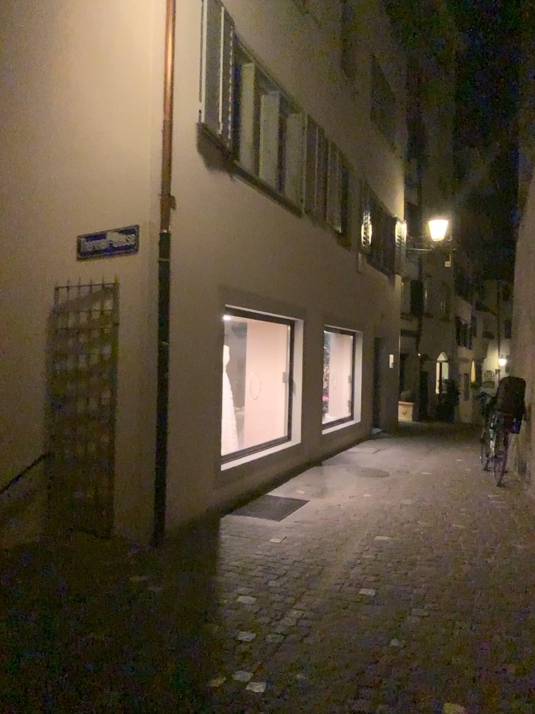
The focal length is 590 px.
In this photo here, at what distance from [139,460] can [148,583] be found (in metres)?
1.06

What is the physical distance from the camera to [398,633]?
130 inches

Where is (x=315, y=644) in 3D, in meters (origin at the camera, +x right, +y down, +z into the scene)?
(0.26, 1.59, 3.20)

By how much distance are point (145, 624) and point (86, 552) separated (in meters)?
1.28

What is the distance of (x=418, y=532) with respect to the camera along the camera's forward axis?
498 cm

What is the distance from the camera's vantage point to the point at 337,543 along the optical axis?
4.76 m

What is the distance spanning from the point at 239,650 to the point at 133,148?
3724mm

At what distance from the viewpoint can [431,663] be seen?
300 cm

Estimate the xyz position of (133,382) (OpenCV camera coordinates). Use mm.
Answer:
(-1057, 262, 4738)

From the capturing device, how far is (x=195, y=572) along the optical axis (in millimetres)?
4172

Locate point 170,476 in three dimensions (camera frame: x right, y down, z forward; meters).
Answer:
(-0.80, 1.06, 4.94)

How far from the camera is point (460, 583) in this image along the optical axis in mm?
3992

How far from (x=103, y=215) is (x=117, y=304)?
72 centimetres

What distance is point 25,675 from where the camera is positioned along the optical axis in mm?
2803

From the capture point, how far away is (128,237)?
473cm

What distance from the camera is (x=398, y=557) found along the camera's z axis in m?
4.46
